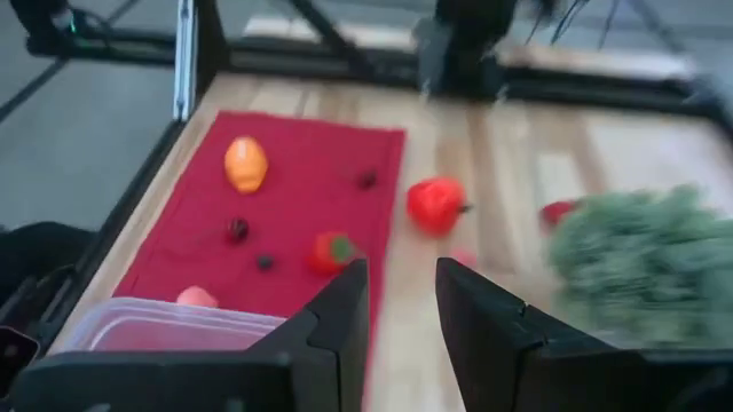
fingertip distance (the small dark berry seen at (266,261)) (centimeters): 27
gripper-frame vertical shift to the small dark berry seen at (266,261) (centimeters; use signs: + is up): -12
